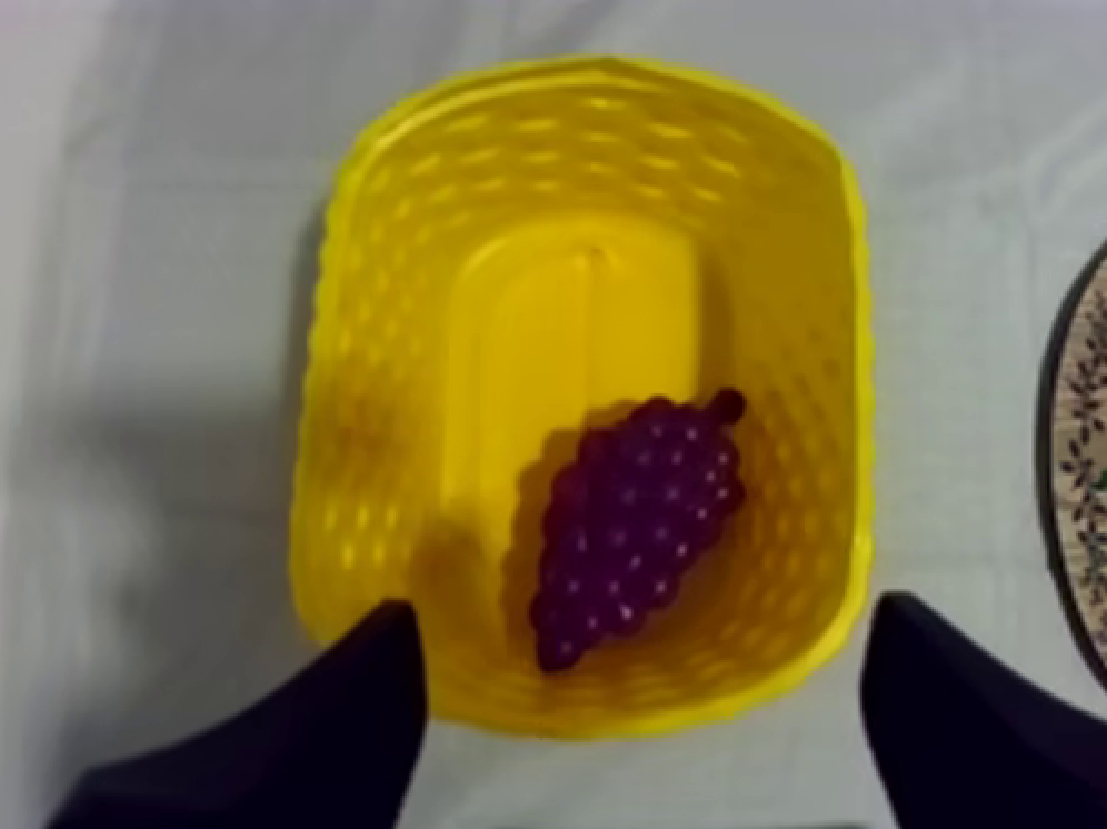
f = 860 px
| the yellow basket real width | 7 inches |
